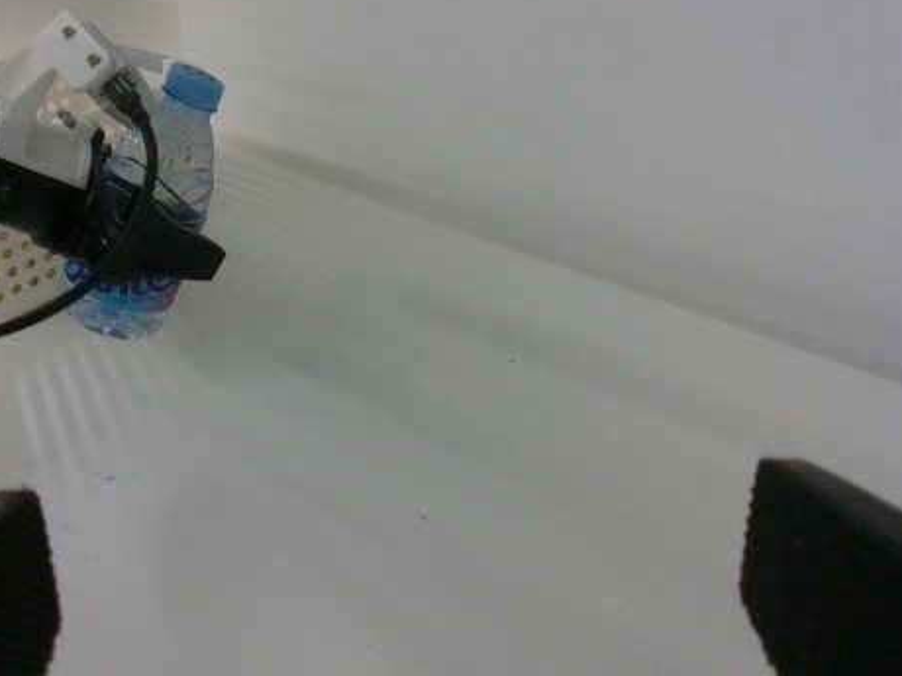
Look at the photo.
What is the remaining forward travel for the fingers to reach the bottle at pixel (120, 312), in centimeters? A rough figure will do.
39
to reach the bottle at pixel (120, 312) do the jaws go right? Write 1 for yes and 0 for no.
0
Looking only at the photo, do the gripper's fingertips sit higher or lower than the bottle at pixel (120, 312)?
lower
